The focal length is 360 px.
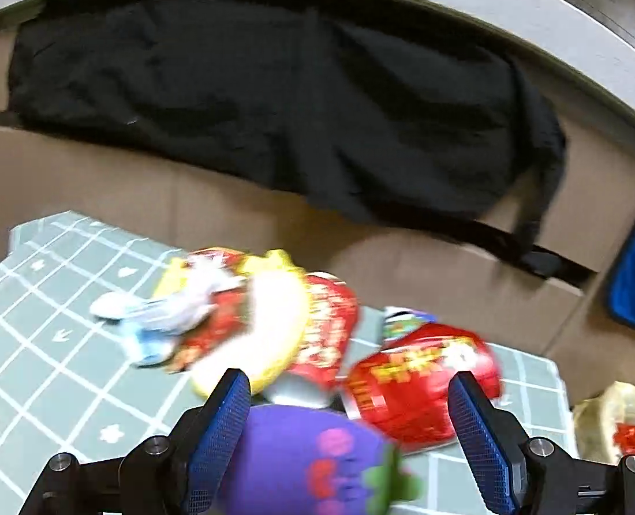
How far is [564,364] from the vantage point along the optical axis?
1.102 feet

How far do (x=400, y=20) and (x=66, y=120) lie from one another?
0.357 m

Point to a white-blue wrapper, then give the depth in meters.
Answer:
(162, 312), 0.216 meters

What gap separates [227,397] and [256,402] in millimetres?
149

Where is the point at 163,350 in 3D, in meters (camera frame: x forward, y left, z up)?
(0.231, 0.112, -0.065)

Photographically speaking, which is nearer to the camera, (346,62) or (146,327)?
(146,327)

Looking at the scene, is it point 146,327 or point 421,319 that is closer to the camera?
point 146,327

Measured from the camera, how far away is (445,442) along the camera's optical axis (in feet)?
0.651

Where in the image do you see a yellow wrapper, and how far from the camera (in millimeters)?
(272, 335), 213 millimeters

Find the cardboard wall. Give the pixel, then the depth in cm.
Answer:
(75, 185), 36.2 cm

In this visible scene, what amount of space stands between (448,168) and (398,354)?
15.4 cm

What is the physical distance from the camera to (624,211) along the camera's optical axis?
0.245 m

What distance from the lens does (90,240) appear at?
337 mm

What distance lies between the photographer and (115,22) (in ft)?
0.822

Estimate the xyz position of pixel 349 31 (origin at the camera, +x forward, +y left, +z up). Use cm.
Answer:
(23.2, -2.1, 17.5)

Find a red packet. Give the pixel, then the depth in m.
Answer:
[416, 387], 0.201 m

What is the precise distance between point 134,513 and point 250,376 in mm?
148

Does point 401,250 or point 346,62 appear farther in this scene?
point 401,250

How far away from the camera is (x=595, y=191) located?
24.8 centimetres

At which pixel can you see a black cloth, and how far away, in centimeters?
(277, 104), 26.0 centimeters

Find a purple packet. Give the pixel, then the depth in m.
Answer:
(312, 467), 0.150 m

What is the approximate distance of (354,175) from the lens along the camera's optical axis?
0.283m

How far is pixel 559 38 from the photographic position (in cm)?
18.2
